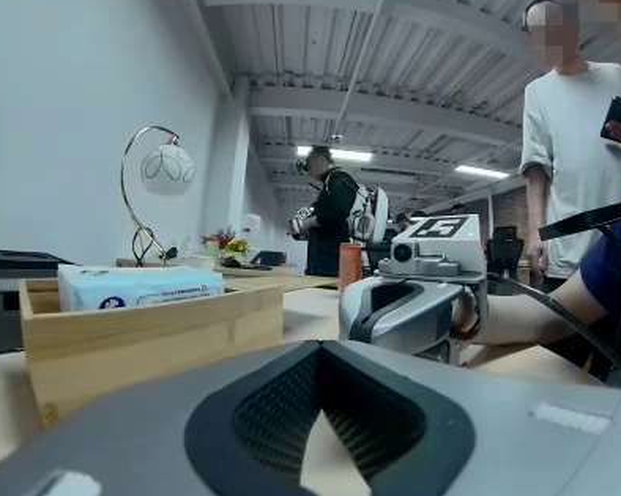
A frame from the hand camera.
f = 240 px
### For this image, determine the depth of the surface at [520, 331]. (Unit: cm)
Approx. 23.3 cm

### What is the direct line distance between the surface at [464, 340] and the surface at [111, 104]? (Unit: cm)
Approx. 167.6 cm

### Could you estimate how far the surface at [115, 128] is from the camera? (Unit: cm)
Approx. 102.1 cm

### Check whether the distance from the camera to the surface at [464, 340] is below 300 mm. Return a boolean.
True

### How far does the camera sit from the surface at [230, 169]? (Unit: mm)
Approx. 2462 mm

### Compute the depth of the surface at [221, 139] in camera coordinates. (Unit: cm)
Approx. 247.0 cm

